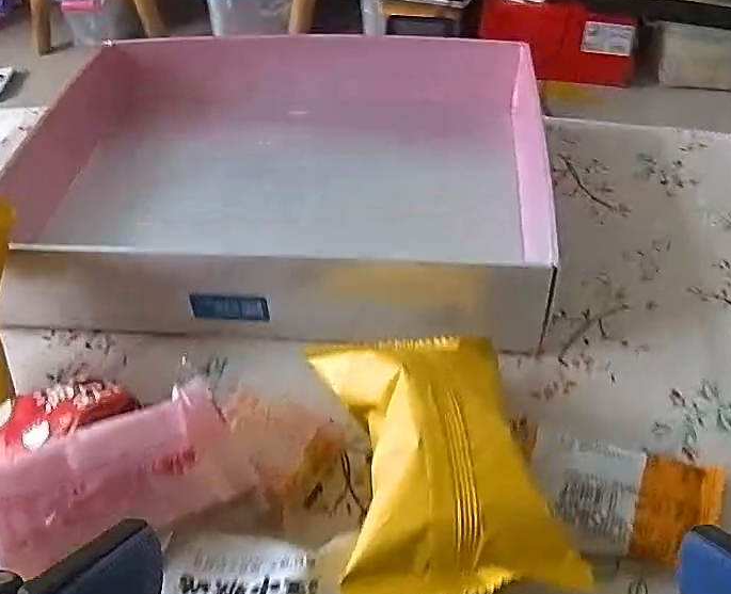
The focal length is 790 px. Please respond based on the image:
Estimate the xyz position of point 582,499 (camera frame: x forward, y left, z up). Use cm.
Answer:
(25.4, -7.2, -6.8)

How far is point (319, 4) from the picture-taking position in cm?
117.6

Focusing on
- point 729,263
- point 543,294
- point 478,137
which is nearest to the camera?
point 543,294

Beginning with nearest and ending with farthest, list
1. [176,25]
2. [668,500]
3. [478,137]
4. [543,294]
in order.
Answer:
[668,500], [543,294], [478,137], [176,25]

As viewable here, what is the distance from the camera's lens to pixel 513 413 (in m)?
0.297

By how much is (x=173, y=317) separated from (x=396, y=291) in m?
0.093

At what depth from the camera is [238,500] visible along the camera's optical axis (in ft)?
0.811

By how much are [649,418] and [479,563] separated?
0.379 feet

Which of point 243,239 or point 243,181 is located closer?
point 243,239

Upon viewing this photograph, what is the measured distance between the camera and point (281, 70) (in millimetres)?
450

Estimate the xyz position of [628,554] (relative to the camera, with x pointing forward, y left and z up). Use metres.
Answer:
(0.244, -0.087, -0.085)

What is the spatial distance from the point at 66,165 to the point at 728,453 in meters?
0.351

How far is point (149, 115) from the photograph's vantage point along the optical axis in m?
0.457

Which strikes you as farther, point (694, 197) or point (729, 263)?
point (694, 197)

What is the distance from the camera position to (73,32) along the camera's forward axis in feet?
4.005

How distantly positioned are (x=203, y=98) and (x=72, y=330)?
18.9cm

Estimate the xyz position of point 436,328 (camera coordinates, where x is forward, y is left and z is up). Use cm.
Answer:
(30.9, -2.8, -1.2)

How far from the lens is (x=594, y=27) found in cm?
106.1

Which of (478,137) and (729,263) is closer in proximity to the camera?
(729,263)

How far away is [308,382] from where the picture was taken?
1.008 feet

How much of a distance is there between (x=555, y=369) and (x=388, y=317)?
0.071 meters

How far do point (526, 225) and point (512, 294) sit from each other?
79mm

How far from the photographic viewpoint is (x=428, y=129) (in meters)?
0.439
